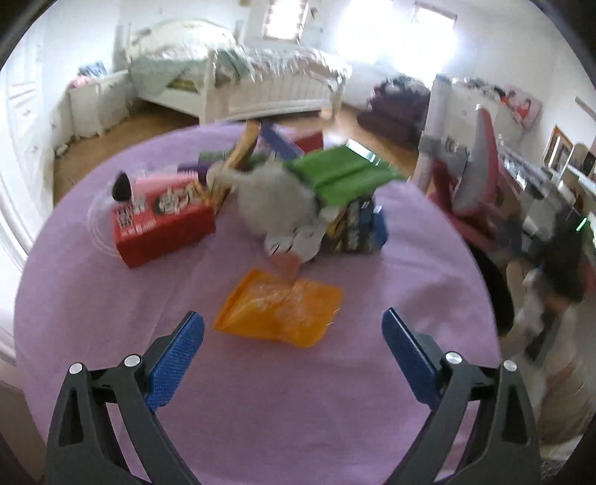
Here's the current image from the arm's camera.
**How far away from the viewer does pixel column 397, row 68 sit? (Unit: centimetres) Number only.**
228.8

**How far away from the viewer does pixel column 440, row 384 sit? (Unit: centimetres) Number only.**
5.6

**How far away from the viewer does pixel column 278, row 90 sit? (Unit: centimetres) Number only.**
157.2

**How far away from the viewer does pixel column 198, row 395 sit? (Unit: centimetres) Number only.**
10.9

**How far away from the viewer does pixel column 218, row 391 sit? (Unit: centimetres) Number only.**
11.4

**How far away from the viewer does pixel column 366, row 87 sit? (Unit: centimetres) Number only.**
271.9

